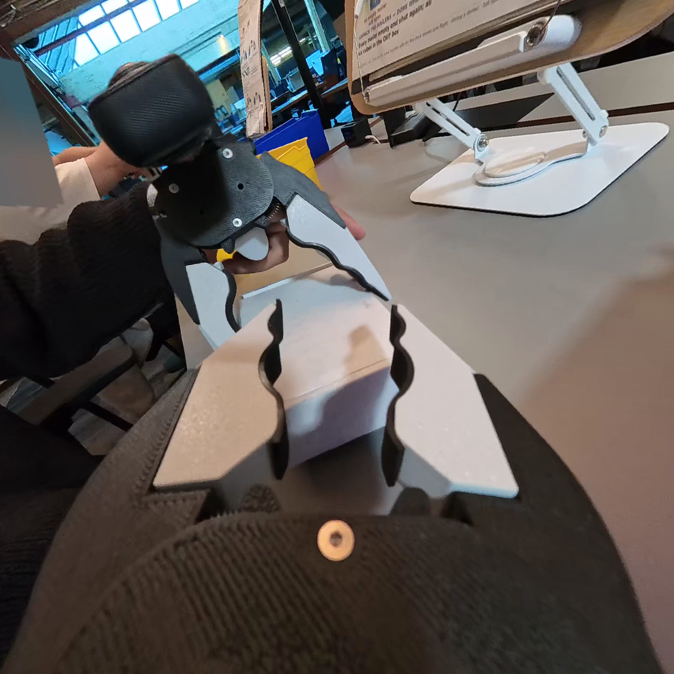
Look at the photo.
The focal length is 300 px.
[request] From the camera's point of view, is the point at (508, 74) or the dark sleeve seen at (55, 282) farther away?
[reply] dark sleeve seen at (55, 282)
[request] Verify: the point at (303, 387) has smaller depth from the camera than the white stand seen at (543, 165).
[reply] yes
[request] Give the depth of the grey table seen at (524, 321) relative to the camera. (Unit: metres) Number only.
[reply] 0.218
[request] depth of the point at (256, 109)
(Unit: metres) Number only.
[reply] 1.203
